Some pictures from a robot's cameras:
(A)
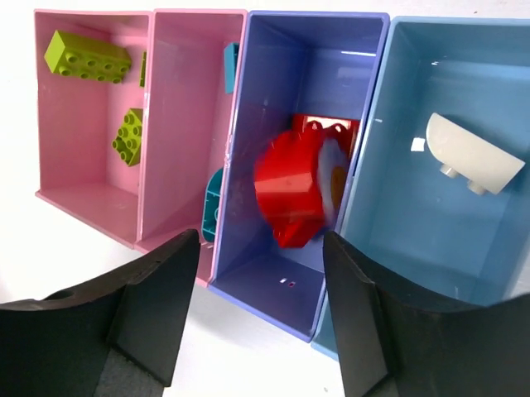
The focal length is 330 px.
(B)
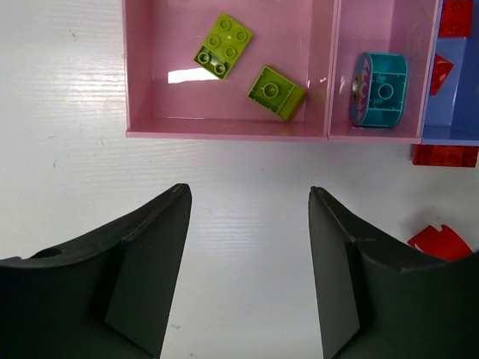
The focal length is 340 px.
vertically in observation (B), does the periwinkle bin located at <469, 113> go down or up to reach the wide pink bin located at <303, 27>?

up

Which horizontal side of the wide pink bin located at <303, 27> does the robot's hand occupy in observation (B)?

left

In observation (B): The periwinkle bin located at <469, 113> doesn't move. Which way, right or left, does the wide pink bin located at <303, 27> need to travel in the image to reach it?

right

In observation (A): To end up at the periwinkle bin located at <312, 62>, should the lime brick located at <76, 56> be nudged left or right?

right

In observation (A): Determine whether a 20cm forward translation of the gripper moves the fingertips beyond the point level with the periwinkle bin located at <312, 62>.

yes

